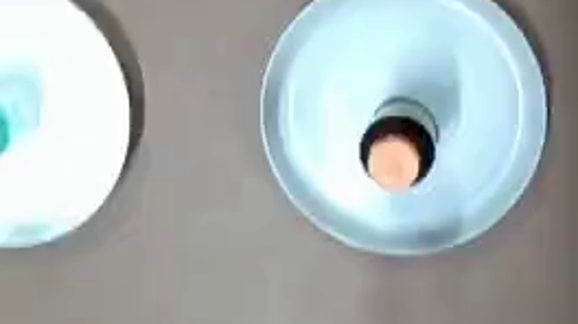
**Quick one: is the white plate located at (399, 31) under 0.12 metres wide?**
No.

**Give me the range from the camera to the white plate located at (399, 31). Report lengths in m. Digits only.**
0.551

